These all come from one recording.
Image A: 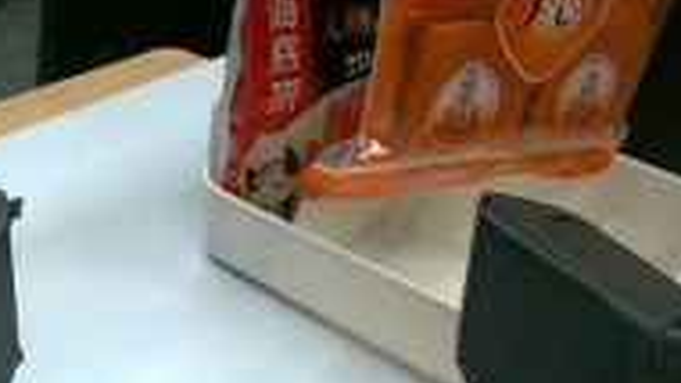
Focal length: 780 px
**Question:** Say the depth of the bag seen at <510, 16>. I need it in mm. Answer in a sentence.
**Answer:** The estimated depth of the bag seen at <510, 16> from the camera is 336mm.

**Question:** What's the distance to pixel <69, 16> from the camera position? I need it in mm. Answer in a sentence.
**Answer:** From where the picture was taken, pixel <69, 16> is about 1561mm away.

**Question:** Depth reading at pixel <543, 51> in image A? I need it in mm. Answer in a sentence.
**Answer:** Seen from the camera, pixel <543, 51> in image A lies at a depth of 353mm.

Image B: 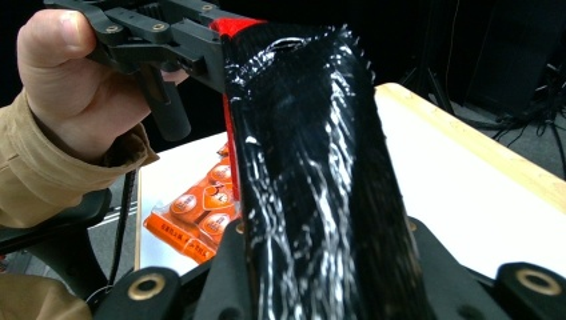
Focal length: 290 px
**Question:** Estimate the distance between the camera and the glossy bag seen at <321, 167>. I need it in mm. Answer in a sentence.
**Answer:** The photo places the glossy bag seen at <321, 167> at a depth of 61mm.

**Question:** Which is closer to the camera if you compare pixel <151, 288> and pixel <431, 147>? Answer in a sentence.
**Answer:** Comparing pixel <151, 288> with pixel <431, 147>, the nearer to the camera is pixel <151, 288>.

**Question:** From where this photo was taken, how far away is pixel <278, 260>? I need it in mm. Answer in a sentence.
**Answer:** The distance between the lens and pixel <278, 260> is 55mm.

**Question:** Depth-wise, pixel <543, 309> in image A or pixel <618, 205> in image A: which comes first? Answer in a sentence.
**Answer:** Between pixel <618, 205> in image A and pixel <543, 309> in image A, the nearer to the camera turns out to be pixel <543, 309> in image A.

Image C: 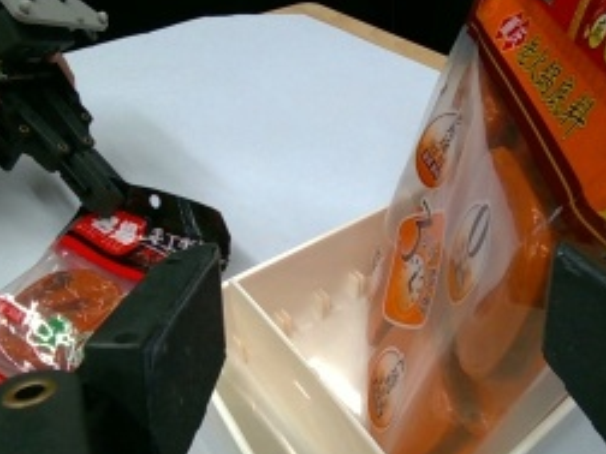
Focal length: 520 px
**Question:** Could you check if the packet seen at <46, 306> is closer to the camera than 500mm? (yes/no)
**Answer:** yes

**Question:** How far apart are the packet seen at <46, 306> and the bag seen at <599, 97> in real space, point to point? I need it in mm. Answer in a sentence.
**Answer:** Between the packet seen at <46, 306> and the bag seen at <599, 97>, the distance is 276mm.

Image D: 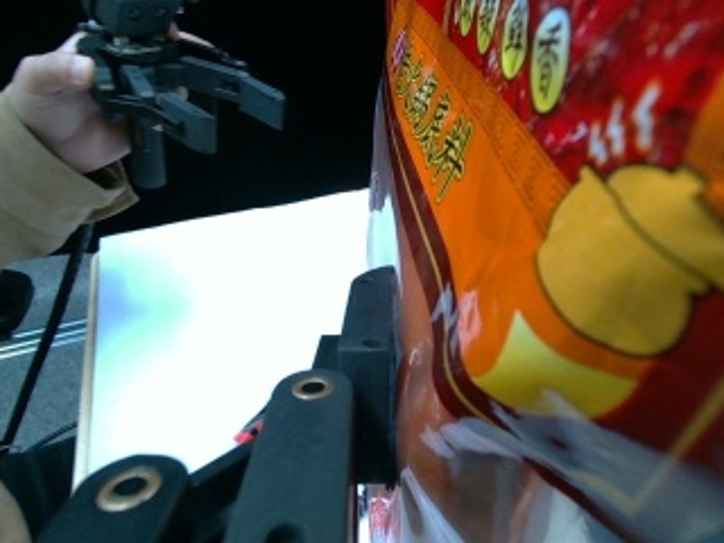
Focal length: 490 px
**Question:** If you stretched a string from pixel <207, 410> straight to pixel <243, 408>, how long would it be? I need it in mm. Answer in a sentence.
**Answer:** A straight line from pixel <207, 410> to pixel <243, 408> would be 28mm long.

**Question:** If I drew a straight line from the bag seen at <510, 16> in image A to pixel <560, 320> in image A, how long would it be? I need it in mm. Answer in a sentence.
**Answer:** The bag seen at <510, 16> in image A and pixel <560, 320> in image A sit about 263mm from each other.

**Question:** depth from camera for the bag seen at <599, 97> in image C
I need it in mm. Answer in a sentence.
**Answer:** Looking through the camera, the bag seen at <599, 97> in image C is about 125mm away.

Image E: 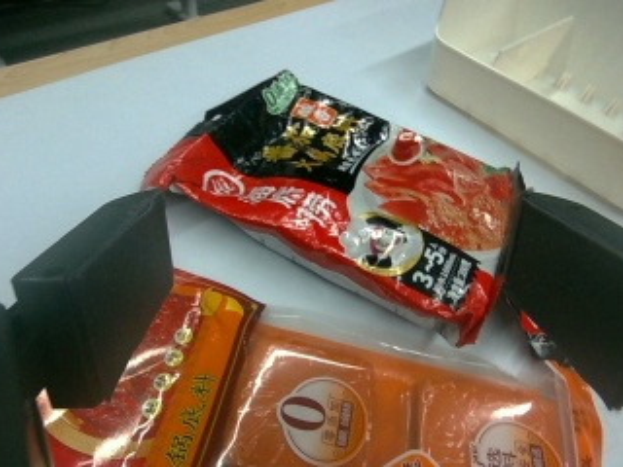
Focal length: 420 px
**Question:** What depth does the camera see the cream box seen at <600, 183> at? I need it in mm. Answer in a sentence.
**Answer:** Looking through the camera, the cream box seen at <600, 183> is about 306mm away.

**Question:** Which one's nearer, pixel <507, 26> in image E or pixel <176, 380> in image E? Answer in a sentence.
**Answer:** Depth-wise, of pixel <507, 26> in image E and pixel <176, 380> in image E, the nearer is pixel <176, 380> in image E.

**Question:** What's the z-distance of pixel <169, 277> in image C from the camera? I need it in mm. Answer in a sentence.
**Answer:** From where the picture was taken, pixel <169, 277> in image C is about 88mm away.

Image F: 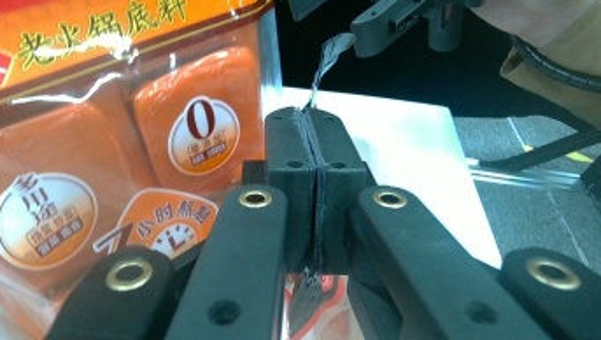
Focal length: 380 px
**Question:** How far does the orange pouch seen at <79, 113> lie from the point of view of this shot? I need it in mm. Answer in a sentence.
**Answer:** As far as I can tell, the orange pouch seen at <79, 113> is 126mm from the camera.

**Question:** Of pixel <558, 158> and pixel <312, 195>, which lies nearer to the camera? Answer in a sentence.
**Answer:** Between pixel <558, 158> and pixel <312, 195>, the one more in the foreground is pixel <312, 195>.

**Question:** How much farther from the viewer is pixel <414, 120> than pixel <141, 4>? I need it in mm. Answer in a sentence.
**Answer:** Subtracting the depth of pixel <141, 4> from that of pixel <414, 120> gives 256mm.

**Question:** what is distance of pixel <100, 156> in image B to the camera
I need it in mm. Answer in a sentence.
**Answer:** As far as I can tell, pixel <100, 156> in image B is 238mm from the camera.

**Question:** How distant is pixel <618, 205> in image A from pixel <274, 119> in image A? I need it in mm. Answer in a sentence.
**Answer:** Going straight from pixel <274, 119> in image A to pixel <618, 205> in image A covers 191mm.

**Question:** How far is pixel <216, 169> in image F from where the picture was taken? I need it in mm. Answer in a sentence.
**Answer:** The z-distance from the camera to pixel <216, 169> in image F is 177mm.

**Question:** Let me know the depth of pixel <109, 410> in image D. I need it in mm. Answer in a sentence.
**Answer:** The estimated depth of pixel <109, 410> in image D from the camera is 407mm.

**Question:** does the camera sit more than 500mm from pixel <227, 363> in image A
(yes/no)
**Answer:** no

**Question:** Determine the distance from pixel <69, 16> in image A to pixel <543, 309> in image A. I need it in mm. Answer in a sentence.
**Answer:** Pixel <69, 16> in image A and pixel <543, 309> in image A sit about 1620mm from each other.

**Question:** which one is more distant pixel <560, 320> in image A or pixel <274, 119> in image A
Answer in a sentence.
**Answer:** Out of pixel <560, 320> in image A and pixel <274, 119> in image A, the one further from the camera is pixel <274, 119> in image A.

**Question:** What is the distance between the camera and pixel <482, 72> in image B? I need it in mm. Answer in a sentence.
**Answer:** As far as I can tell, pixel <482, 72> in image B is 1430mm from the camera.

